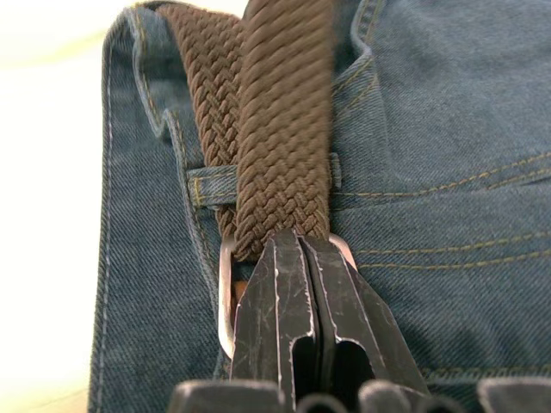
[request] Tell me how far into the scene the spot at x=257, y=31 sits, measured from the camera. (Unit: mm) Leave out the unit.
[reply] 100
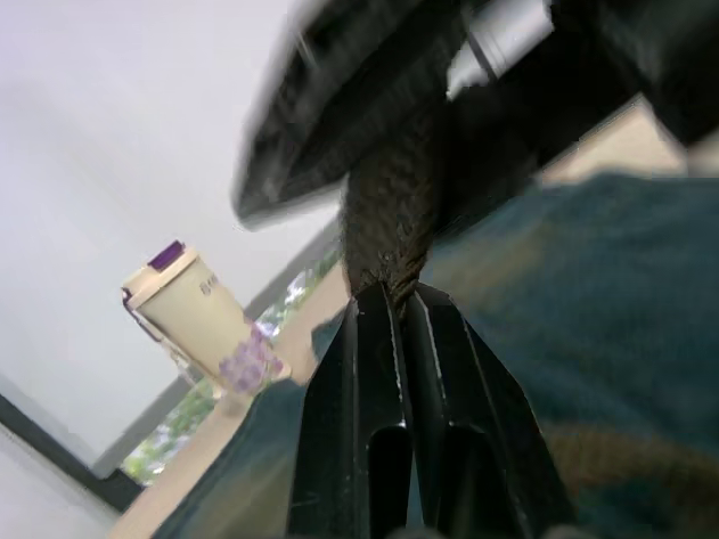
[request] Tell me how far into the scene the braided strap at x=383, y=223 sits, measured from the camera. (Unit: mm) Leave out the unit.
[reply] 98
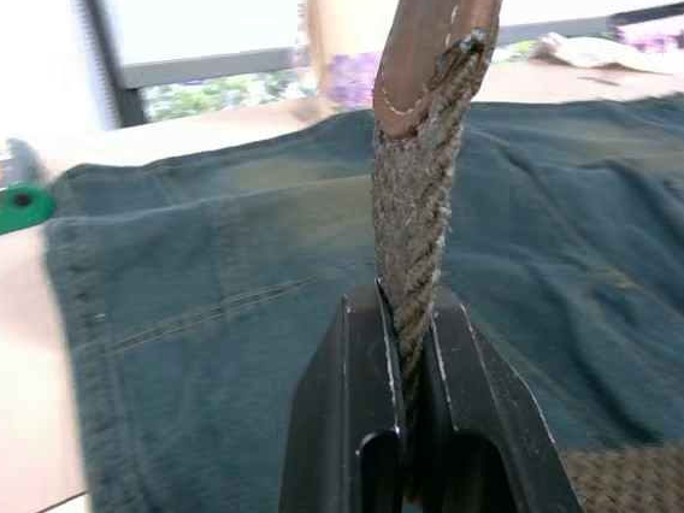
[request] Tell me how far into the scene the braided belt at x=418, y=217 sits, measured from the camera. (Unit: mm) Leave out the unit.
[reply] 67
